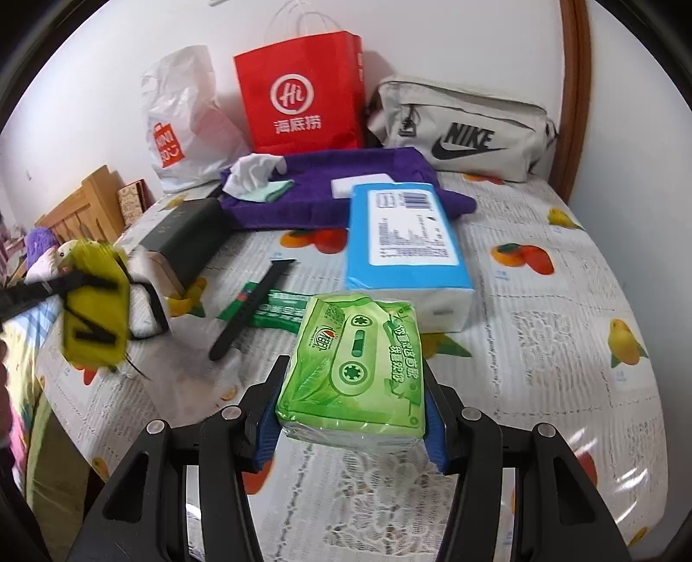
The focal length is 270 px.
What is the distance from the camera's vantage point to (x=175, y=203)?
456 mm

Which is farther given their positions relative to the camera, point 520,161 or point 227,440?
point 520,161

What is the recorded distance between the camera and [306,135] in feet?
1.463

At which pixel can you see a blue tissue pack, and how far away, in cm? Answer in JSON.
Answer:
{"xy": [402, 229], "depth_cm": 20.8}

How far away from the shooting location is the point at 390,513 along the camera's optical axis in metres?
0.117

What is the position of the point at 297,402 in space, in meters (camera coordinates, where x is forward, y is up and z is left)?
(0.085, -0.037, 0.019)

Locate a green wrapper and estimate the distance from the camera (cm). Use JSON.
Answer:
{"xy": [277, 309], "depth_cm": 23.3}

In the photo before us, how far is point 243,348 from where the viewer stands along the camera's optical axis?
8.29 inches

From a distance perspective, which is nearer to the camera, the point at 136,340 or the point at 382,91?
the point at 136,340

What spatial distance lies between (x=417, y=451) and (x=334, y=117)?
20.00 inches

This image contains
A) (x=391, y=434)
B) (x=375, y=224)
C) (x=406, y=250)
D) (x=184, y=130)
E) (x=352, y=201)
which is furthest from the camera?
(x=184, y=130)

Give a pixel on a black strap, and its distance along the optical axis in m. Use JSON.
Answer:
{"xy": [251, 311], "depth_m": 0.228}

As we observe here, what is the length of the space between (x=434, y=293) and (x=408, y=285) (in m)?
0.019

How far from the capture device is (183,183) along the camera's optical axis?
0.486 meters

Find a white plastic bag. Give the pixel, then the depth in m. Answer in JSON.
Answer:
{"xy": [181, 125], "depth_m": 0.361}

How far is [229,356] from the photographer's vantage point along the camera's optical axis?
205 millimetres

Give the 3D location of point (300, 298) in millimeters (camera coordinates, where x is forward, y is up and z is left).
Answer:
(243, -4, 47)

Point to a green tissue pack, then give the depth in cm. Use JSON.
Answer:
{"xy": [354, 359], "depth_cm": 9.7}

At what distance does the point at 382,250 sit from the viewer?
7.55 inches

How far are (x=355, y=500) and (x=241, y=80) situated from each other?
2.094 ft

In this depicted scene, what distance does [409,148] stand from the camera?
401 millimetres

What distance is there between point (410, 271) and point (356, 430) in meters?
0.122

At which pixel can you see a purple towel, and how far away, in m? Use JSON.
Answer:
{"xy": [310, 185], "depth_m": 0.409}
